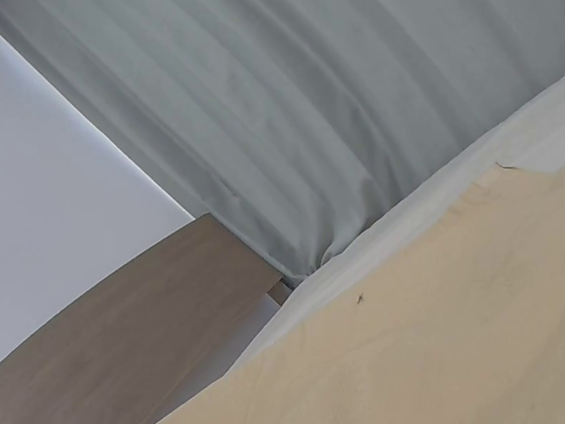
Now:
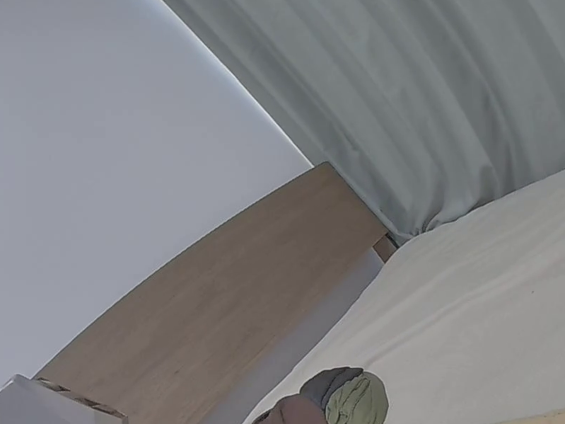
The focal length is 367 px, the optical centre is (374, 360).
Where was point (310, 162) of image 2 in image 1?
[191, 216]
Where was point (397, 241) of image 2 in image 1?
[292, 283]
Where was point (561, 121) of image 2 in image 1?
[434, 115]
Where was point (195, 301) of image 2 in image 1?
[61, 374]
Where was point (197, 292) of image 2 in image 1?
[63, 365]
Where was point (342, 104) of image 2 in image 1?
[213, 148]
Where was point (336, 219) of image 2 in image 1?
[221, 270]
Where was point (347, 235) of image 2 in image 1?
[235, 285]
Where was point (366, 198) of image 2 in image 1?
[253, 244]
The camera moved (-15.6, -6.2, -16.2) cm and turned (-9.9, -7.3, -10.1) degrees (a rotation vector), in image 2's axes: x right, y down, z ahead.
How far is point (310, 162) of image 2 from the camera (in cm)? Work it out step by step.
Match in image 1: (191, 216)
Lens distortion: too large to triangulate
Estimated depth: about 140.8 cm
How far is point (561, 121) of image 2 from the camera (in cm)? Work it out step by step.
Match in image 1: (434, 115)
Lens distortion: too large to triangulate
Estimated depth: about 89.0 cm
